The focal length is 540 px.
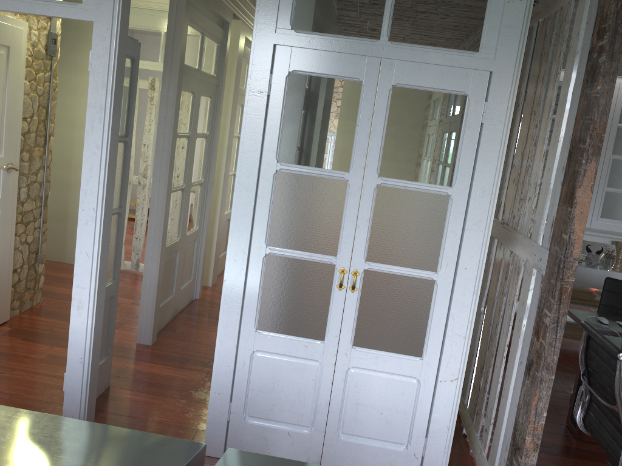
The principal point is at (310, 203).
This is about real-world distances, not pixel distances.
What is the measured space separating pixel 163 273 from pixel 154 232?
47 centimetres

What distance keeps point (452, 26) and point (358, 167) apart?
2.60ft

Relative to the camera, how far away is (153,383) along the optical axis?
11.7ft

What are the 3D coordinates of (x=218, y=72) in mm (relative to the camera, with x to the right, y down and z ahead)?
(-859, -1211, 4987)

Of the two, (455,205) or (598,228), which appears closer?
(455,205)

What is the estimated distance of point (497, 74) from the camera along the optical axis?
251cm

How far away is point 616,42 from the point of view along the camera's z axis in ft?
7.20

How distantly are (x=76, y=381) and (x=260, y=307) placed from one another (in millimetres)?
1098

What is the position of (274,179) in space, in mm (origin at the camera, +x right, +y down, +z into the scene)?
(-184, -118, 2688)

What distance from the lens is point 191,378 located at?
372 cm

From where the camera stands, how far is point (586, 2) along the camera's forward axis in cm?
251

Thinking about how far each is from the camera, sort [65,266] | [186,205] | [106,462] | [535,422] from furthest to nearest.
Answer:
[65,266] → [186,205] → [535,422] → [106,462]

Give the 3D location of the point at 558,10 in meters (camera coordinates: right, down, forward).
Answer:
(1.34, -1.04, 2.90)

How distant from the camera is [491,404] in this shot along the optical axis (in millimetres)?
3031

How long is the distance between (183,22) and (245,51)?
2056 millimetres

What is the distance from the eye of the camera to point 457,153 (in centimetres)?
259

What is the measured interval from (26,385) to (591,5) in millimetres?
3763

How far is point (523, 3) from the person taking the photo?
2458 mm

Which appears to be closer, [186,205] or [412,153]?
[412,153]

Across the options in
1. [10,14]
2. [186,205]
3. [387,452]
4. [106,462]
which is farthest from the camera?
[186,205]

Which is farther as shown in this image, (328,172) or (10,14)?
(10,14)

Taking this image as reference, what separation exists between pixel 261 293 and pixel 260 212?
0.43m

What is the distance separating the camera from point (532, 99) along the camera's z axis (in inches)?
123
